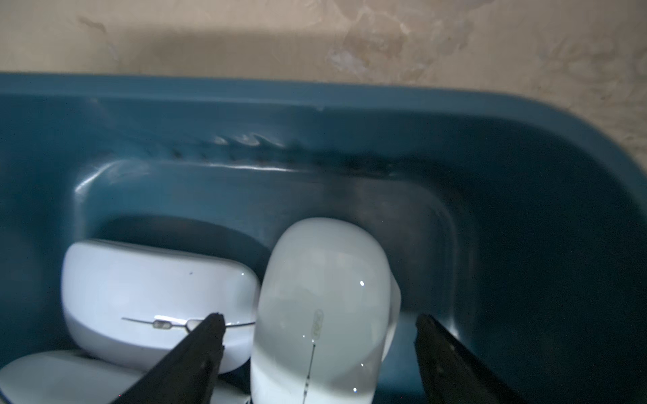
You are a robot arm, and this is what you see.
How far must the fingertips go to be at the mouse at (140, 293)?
About 88 millimetres straight-line.
